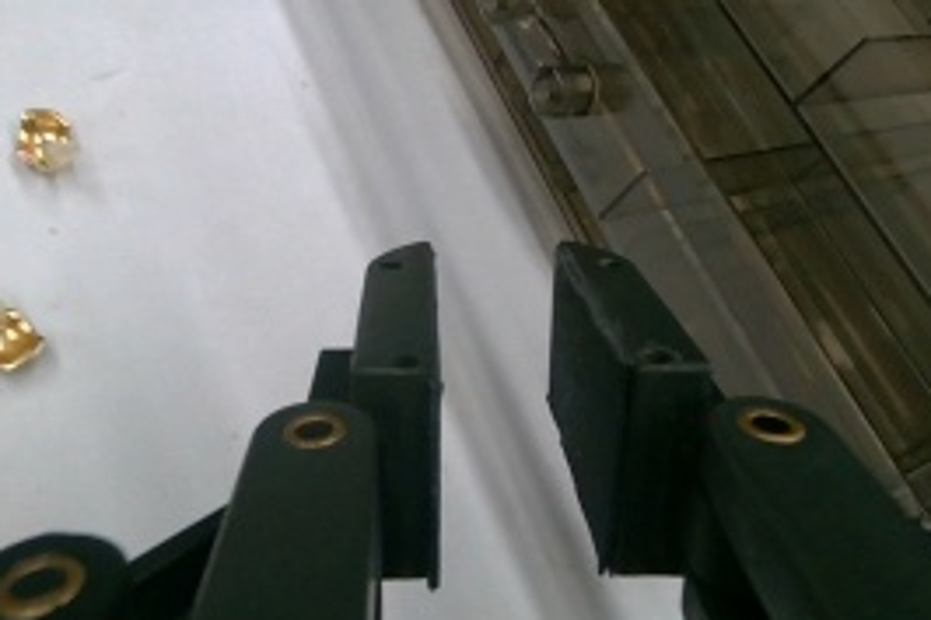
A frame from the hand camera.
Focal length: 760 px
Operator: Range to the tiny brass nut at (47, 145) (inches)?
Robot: approximately 6.3 inches
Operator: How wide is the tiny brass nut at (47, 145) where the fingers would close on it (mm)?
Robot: approximately 13 millimetres
